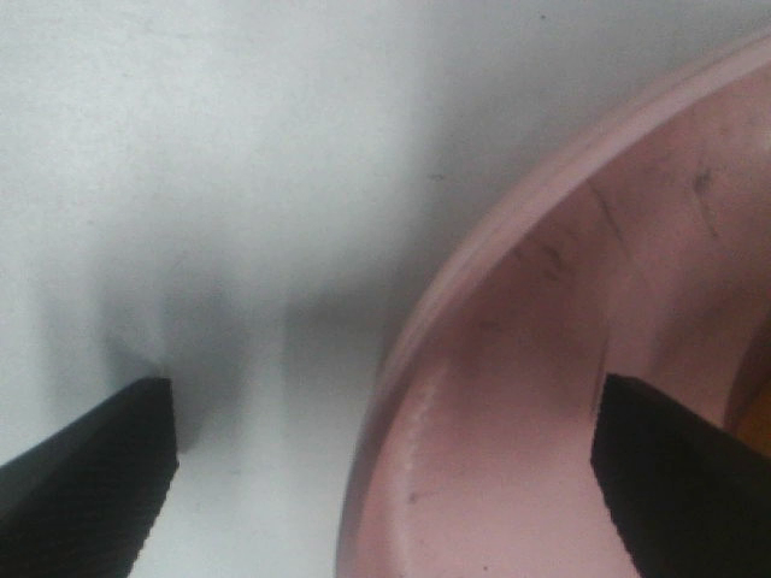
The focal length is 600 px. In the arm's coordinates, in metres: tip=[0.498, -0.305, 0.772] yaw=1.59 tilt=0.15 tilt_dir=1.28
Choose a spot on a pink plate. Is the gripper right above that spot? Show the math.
Pink plate: at (622, 261)
Spot straight below the gripper: (384, 411)
Error right in the image ~ 0.047 m
Error up in the image ~ 0.031 m
Image right, in the arm's axes = (cos(yaw), sin(yaw)) = (cos(1.59), sin(1.59)) = (-0.019, 1.000)
Image up, in the arm's axes = (-sin(yaw), cos(yaw)) = (-1.000, -0.019)
Move = error right * image right + error up * image up = 0.047 * (-0.019, 1.000) + 0.031 * (-1.000, -0.019) = (-0.032, 0.046) m
New position = tip + move = (0.498, -0.305) + (-0.032, 0.046) = (0.466, -0.259) m
Distance to move = sqrt((-0.032)**2 + 0.046**2) = 0.056 m
Lined up (within 0.02 m)? 0.056 >= 0.02, so no
